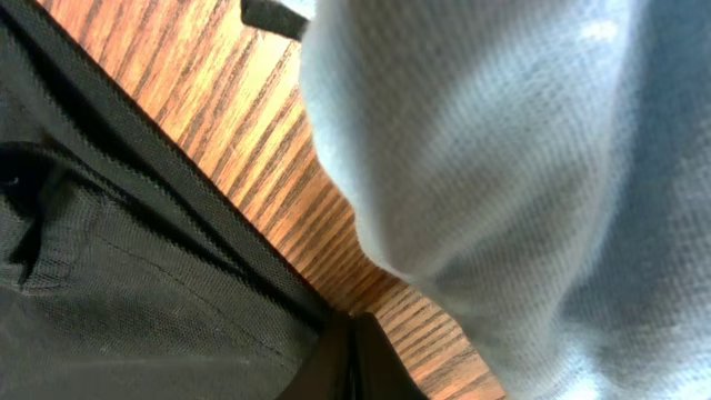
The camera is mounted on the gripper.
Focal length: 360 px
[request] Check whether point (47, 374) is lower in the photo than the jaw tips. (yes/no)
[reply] Yes.
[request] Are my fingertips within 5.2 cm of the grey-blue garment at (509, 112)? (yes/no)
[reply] No.
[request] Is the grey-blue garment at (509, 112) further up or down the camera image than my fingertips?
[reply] Up.
